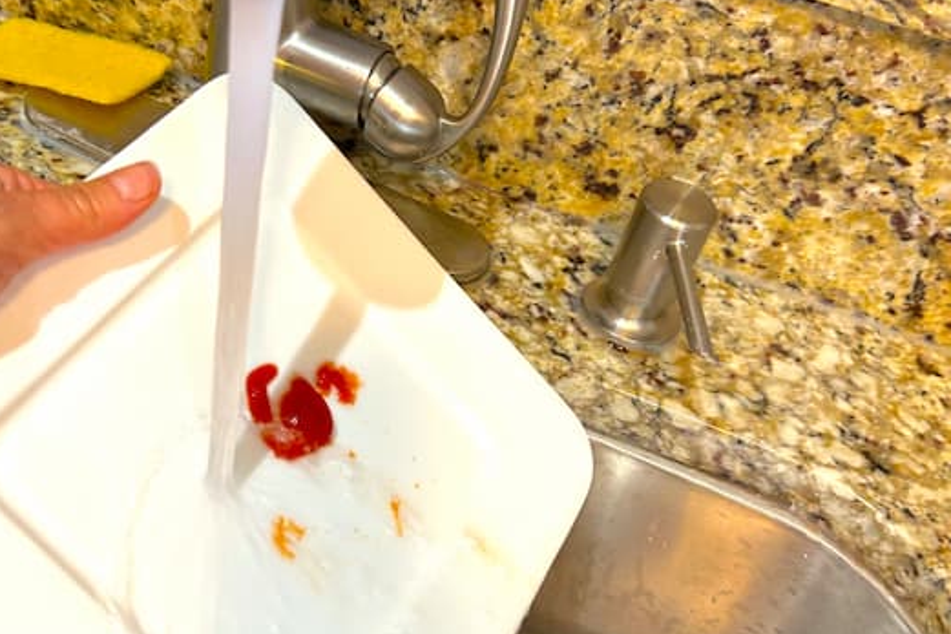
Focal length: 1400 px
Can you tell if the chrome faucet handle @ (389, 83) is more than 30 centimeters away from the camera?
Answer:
Yes.
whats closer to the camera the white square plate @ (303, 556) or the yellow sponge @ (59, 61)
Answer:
white square plate
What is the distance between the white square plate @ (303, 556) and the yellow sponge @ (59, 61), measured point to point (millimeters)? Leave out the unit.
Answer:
323
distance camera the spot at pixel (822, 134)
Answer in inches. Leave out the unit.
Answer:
26.4
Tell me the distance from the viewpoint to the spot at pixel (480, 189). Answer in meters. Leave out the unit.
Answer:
0.749
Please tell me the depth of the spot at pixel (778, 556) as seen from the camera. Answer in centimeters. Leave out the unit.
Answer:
64.4
